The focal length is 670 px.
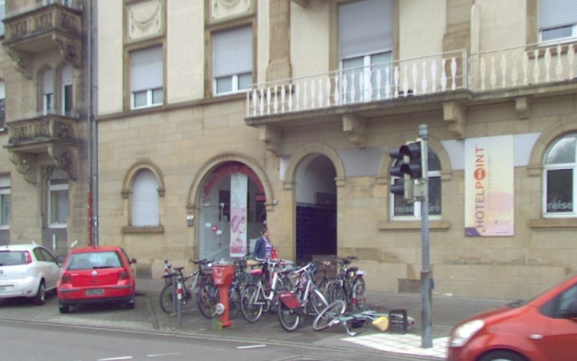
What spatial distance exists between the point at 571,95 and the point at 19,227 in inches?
763

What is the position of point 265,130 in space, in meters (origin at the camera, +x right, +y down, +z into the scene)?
(-0.62, -1.27, 17.95)

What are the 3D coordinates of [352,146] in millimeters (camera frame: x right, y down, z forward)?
(1639, -839, 17394)

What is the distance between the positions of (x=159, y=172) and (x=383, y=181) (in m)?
7.75

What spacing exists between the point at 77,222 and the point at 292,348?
1508 centimetres

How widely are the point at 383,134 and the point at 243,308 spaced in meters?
6.54

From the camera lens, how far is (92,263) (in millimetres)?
14424

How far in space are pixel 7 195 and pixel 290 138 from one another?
1334cm

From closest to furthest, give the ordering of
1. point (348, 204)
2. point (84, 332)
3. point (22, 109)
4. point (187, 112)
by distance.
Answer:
point (84, 332) < point (348, 204) < point (187, 112) < point (22, 109)

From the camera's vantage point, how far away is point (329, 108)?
668 inches

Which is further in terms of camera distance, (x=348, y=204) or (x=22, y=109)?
(x=22, y=109)

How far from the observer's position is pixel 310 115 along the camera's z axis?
1703 cm

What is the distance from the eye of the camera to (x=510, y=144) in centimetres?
1520

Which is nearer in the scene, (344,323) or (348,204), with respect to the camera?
(344,323)

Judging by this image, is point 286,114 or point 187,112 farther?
point 187,112

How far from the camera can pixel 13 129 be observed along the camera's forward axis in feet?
77.5

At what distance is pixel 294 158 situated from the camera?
18.3m

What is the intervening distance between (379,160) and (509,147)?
3121 mm

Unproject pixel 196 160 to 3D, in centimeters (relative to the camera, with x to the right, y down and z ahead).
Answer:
(-280, -57, 2021)

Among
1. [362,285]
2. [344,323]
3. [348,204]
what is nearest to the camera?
[344,323]

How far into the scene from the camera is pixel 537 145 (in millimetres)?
14901

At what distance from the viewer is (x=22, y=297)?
15.7 m

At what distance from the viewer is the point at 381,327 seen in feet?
36.1
